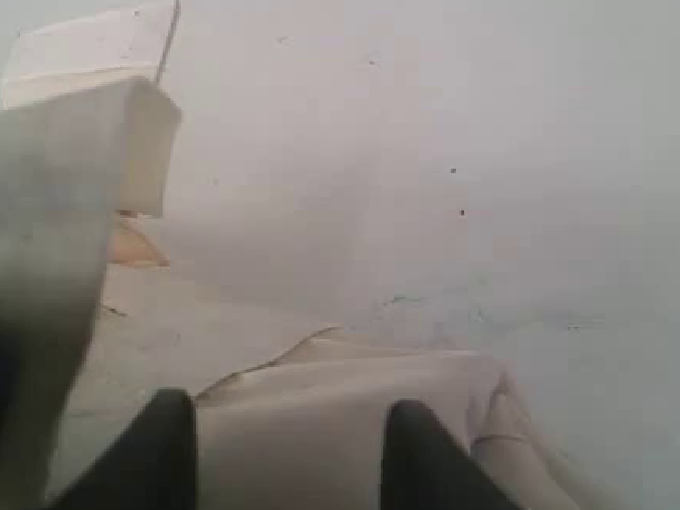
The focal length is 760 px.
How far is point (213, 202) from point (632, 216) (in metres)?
0.189

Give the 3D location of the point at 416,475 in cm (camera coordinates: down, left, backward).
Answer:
(2.7, -0.9, -9.6)

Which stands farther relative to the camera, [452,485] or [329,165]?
[329,165]

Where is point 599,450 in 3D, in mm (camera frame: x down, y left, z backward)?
(76, -100, -307)

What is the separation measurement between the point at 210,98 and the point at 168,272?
0.321ft

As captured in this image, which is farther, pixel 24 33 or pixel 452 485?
pixel 24 33

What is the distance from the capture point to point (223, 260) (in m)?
0.346

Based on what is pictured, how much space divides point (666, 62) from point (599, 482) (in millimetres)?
206

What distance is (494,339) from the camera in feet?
1.072

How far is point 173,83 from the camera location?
39.1 cm

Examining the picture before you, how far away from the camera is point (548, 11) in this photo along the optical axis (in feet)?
1.312

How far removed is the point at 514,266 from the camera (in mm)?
341

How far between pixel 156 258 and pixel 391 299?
0.356ft

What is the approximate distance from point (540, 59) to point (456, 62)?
0.134 feet

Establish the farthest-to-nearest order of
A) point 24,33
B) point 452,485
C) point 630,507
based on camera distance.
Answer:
point 24,33 → point 630,507 → point 452,485

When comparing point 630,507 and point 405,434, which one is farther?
point 630,507

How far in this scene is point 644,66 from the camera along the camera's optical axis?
38.3 centimetres

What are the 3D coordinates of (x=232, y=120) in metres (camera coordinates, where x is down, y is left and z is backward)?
(-0.067, 0.054, -0.379)

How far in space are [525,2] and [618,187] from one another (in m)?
0.115

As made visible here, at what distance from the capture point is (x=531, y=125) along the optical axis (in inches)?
14.62

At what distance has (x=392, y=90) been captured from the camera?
0.383m

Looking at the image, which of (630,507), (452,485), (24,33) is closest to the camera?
(452,485)

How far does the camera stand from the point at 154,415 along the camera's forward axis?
0.338 ft
